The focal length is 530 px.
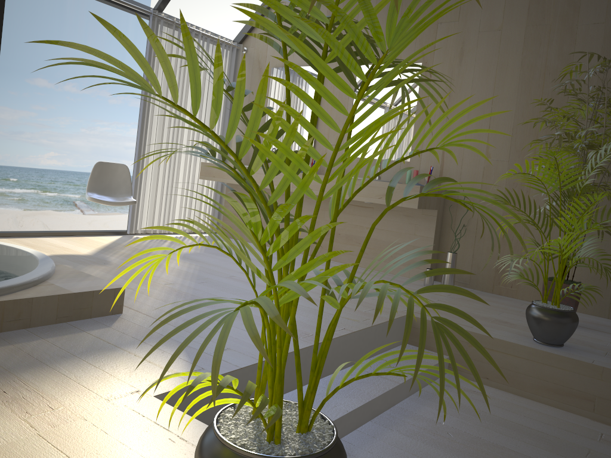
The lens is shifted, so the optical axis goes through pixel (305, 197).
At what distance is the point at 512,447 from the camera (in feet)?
7.05

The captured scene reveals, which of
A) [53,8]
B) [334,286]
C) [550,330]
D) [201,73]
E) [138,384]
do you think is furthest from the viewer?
[53,8]

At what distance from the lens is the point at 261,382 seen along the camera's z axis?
42.0 inches

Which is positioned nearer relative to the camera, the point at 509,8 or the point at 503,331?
the point at 503,331

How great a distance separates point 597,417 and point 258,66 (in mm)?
4449

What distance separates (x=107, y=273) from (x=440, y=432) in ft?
7.03

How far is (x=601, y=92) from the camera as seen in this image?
340cm

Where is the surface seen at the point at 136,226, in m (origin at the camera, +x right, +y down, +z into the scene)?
(-1.59, 0.28, 4.98)

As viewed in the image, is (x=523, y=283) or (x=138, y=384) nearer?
(x=138, y=384)

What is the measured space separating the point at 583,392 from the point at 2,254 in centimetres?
314

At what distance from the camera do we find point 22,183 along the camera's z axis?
13582 millimetres

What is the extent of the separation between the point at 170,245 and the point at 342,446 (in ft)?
12.6

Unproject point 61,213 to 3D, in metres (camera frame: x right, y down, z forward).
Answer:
(-6.56, 0.43, 14.22)

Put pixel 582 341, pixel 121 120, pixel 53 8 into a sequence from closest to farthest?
pixel 582 341 → pixel 53 8 → pixel 121 120

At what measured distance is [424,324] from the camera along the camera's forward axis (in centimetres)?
77

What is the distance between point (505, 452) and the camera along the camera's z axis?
6.89ft

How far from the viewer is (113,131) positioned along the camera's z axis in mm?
14784

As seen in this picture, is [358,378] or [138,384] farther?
[138,384]

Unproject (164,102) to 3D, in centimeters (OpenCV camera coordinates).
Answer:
(-23, -16, 87)

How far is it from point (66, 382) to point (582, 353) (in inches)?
95.3

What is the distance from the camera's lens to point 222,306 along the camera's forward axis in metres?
2.81

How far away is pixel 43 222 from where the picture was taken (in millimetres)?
13968

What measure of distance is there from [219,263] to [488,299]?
204 centimetres
